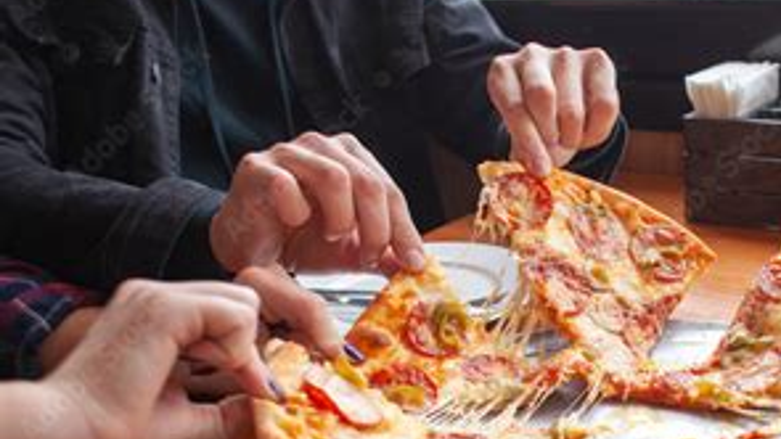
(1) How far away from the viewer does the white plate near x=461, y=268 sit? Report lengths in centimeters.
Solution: 117.9
